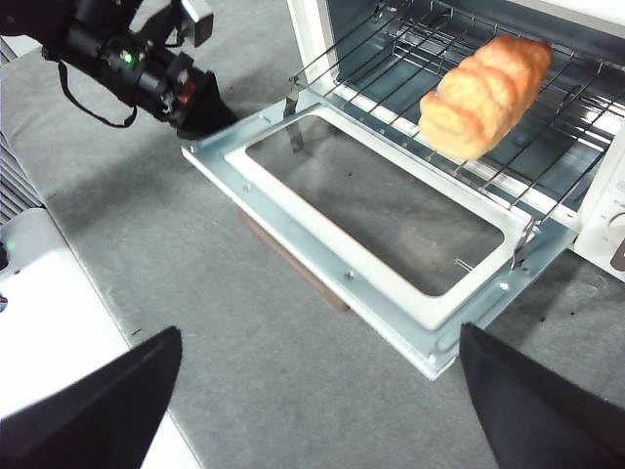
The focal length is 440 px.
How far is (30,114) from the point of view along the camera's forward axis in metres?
0.597

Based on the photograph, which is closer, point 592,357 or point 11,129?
point 592,357

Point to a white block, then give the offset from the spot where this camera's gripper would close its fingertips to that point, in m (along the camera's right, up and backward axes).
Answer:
(59, 323), offset (-0.239, -0.053, -0.280)

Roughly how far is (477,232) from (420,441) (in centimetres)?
17.7

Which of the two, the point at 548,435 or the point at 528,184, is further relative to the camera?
the point at 528,184

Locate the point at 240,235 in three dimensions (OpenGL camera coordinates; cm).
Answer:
(-7.7, -0.3, -42.4)

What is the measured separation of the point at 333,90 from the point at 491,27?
0.569ft

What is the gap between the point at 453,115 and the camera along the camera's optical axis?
0.296 meters

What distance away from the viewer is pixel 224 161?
1.196ft

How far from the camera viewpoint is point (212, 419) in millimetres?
333

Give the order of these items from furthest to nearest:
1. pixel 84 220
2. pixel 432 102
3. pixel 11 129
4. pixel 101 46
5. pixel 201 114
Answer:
pixel 11 129 > pixel 84 220 > pixel 201 114 > pixel 101 46 > pixel 432 102

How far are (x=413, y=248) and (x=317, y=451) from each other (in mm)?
179

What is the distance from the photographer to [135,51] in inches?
14.84

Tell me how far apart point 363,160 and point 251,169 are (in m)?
0.137

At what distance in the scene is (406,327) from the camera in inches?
10.55

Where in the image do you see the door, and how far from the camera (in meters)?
(322, 254), 0.302 meters

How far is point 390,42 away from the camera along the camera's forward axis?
0.470 metres

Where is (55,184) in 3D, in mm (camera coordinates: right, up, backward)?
(-306, 57, -511)

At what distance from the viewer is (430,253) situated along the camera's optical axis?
37.9cm
